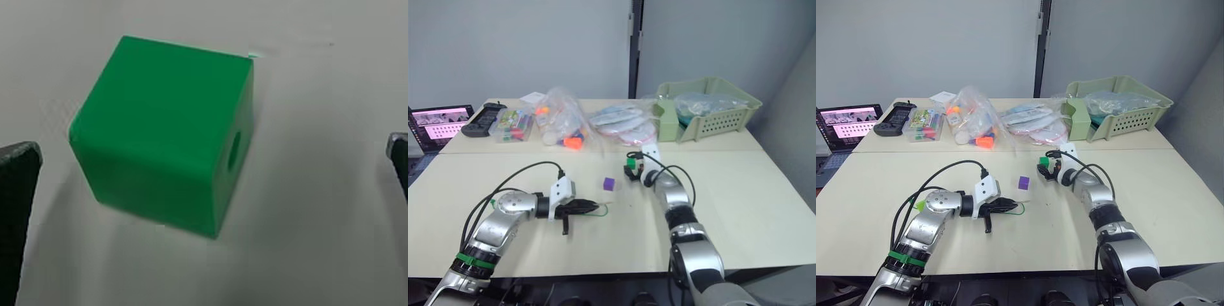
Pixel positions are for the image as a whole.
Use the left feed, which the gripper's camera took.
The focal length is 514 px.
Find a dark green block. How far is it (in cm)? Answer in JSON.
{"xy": [165, 135], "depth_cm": 9.4}
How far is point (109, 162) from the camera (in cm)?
9.9
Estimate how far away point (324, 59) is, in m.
0.139
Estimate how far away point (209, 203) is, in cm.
9.6
